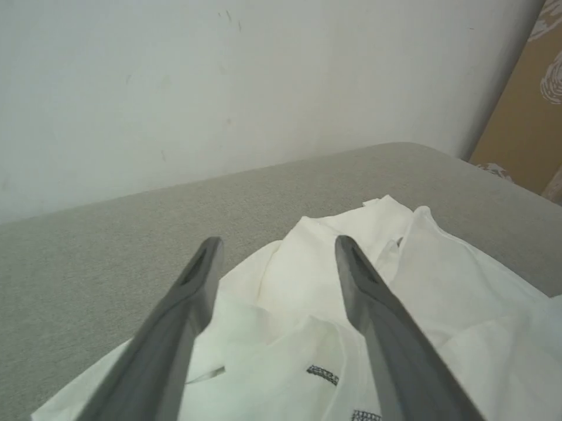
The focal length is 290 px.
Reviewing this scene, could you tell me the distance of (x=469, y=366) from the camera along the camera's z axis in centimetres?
20.9

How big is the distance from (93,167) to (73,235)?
8.69 inches

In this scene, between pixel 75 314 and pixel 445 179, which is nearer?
pixel 75 314

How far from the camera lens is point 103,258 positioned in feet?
0.899

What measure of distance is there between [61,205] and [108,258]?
30.5 cm

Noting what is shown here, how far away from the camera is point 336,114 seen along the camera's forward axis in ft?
2.027

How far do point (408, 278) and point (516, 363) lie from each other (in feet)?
0.338

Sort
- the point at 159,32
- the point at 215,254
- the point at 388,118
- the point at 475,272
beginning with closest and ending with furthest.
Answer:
the point at 215,254, the point at 475,272, the point at 159,32, the point at 388,118

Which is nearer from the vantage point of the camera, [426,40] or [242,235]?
[242,235]

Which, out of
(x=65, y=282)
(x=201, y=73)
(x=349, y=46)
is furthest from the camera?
(x=349, y=46)

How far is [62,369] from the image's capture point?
0.620 feet

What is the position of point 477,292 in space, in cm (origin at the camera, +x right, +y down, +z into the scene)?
(19.1, 8.0, 27.1)

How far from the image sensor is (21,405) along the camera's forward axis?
17.0cm

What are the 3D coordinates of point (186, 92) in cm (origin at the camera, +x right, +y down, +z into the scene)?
(-15.4, -19.3, 46.7)

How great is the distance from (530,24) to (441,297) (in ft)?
2.985

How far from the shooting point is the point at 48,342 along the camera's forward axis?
203mm

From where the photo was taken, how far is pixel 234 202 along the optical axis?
37.0 centimetres

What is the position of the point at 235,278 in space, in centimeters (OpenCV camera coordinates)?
(-4.1, 6.1, 25.9)

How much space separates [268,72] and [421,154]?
339 mm

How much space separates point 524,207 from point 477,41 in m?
0.489

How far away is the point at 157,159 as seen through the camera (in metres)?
0.514

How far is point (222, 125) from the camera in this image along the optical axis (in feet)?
1.727

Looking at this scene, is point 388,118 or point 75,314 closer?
point 75,314
